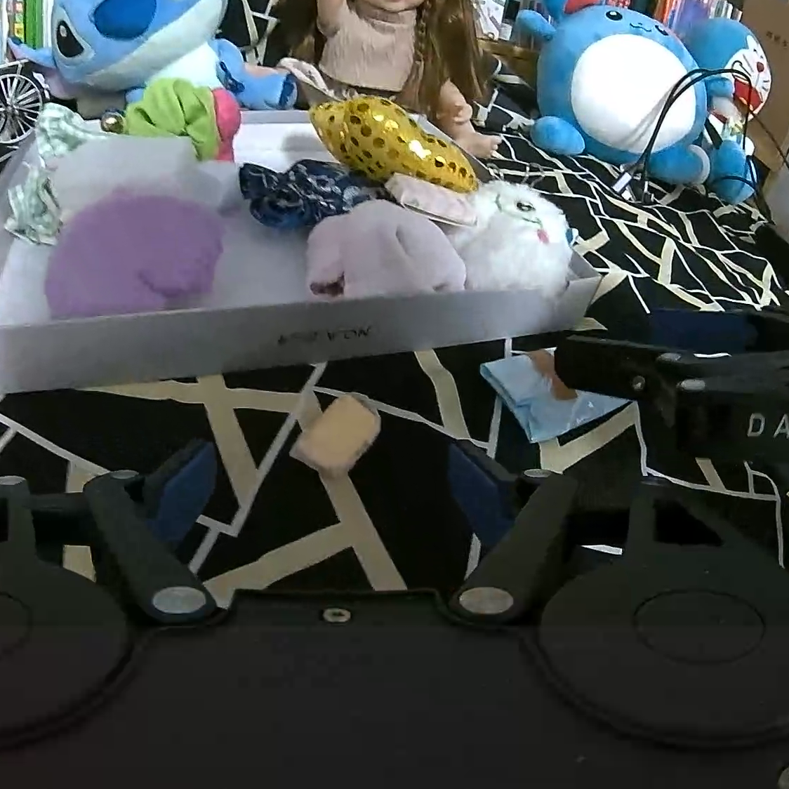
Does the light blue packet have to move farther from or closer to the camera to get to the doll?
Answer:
Farther
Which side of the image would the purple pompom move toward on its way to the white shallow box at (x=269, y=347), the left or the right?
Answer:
Right
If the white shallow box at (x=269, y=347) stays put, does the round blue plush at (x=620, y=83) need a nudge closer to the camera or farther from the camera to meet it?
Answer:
Closer
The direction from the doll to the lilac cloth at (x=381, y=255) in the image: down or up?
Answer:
Down
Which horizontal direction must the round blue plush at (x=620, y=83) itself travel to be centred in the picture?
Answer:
Left
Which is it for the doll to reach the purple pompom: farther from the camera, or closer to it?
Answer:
Closer
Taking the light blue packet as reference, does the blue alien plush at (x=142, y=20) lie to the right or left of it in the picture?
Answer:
Left
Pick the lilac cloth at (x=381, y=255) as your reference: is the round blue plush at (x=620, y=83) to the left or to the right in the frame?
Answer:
Right
